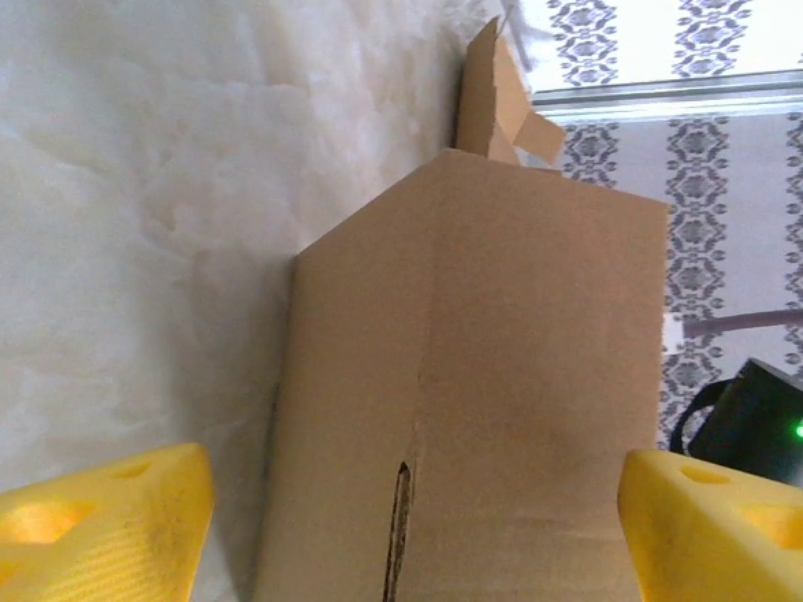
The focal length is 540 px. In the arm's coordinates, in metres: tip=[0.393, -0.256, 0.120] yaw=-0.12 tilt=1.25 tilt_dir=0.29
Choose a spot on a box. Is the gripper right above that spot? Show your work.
Box: pixel (416, 534)
Going straight down, the gripper lands at: (18, 406)
Gap right in the picture ≈ -0.001 m
Gap up in the picture ≈ -0.011 m
Picture right, in the arm's axes = (cos(yaw), sin(yaw)) = (cos(-0.12), sin(-0.12)) = (0.993, -0.120)
Picture up, in the arm's axes = (-sin(yaw), cos(yaw)) = (0.120, 0.993)
Move = gap right · picture right + gap up · picture up = -0.001 · (0.993, -0.120) + (-0.011) · (0.120, 0.993) = (-0.002, -0.011) m
Goal = tip + move = (0.393, -0.256) + (-0.002, -0.011) = (0.391, -0.267) m
Distance to move = √((-0.002)² + (-0.011)²) = 0.011 m
Lined up (within 0.02 m)? 0.011 < 0.02, so yes
